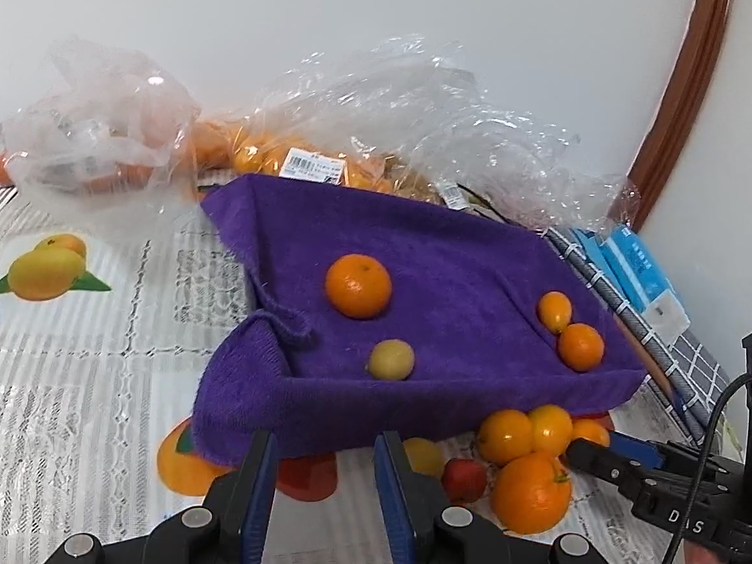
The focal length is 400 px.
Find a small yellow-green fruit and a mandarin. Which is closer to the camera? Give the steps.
Small yellow-green fruit: pixel (390, 360), depth ~ 20.6 cm
Mandarin: pixel (358, 286), depth ~ 23.1 cm
Depths: 20.6 < 23.1
Closer: small yellow-green fruit
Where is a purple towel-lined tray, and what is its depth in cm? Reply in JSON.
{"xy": [461, 410], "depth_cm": 19.3}
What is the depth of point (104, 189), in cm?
25.7
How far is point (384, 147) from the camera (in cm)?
40.1
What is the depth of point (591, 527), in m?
0.184
